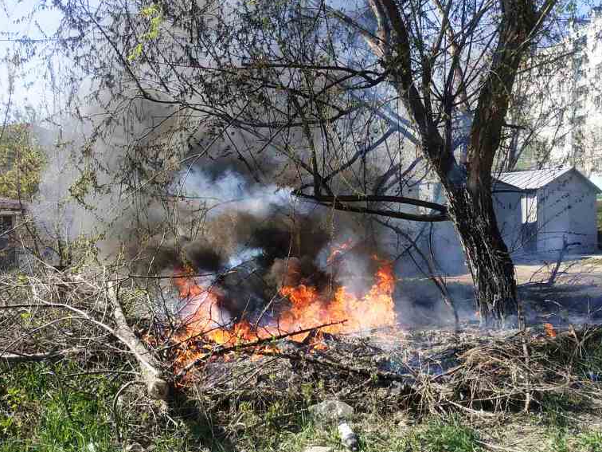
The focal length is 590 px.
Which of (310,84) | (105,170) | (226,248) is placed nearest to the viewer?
(310,84)

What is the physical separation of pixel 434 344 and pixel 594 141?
67.2 ft

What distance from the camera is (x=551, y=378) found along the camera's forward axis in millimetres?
5539

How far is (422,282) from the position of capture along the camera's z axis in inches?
479

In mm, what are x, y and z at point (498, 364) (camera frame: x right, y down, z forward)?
(1884, 1324, 5578)

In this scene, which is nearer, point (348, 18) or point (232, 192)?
point (348, 18)

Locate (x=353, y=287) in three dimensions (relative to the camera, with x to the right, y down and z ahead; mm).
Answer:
(925, 1083, 10425)

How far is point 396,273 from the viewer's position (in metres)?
12.6

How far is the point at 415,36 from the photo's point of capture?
7.58m

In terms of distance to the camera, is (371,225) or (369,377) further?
(371,225)

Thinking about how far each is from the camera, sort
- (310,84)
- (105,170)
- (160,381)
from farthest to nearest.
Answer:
(105,170) → (310,84) → (160,381)

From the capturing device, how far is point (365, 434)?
490 cm

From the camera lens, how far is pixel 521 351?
18.8 ft

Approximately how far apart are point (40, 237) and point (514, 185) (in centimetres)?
1843

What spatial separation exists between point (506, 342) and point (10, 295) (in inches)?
211

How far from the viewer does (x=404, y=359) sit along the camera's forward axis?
5862mm

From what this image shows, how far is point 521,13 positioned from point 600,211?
2342 cm

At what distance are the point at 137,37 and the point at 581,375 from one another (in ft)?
20.8

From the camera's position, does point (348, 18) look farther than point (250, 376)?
Yes

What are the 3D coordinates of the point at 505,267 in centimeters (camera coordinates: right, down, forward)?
(259, 52, 737)

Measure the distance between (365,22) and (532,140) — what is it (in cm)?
717

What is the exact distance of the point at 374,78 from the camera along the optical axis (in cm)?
830

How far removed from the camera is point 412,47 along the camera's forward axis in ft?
23.9
